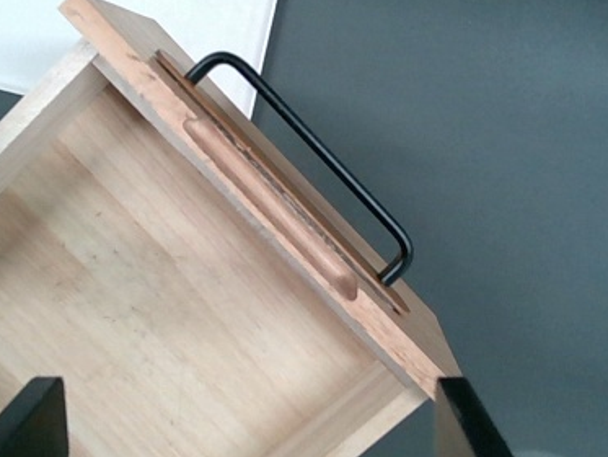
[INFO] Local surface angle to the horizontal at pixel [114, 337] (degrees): 4°
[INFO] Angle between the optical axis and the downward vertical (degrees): 16°
